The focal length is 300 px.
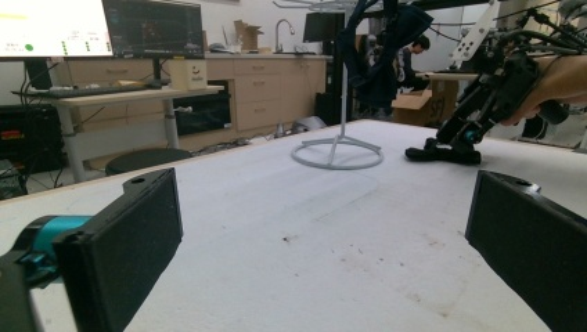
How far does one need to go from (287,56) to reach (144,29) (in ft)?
5.39

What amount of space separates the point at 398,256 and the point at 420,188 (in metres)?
0.14

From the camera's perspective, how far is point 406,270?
20.6 centimetres

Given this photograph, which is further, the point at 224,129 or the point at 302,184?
the point at 224,129

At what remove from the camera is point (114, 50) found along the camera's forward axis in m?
1.57

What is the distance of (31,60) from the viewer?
128.3 centimetres

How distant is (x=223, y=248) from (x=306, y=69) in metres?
3.28

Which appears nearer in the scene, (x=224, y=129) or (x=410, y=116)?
(x=410, y=116)

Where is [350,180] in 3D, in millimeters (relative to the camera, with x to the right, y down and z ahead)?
(69, 18, 363)

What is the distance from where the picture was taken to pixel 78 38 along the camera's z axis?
4.627 ft

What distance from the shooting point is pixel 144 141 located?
6.153ft

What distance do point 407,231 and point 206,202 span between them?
19.4 cm

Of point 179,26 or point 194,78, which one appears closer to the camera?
point 194,78

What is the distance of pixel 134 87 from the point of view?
4.850 feet

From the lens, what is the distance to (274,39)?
3.21 metres

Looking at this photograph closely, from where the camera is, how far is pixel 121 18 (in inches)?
62.35

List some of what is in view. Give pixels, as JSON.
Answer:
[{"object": "bow tie", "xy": [443, 152]}]

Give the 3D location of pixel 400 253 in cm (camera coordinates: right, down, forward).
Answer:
(8.0, 6.6, 22.4)
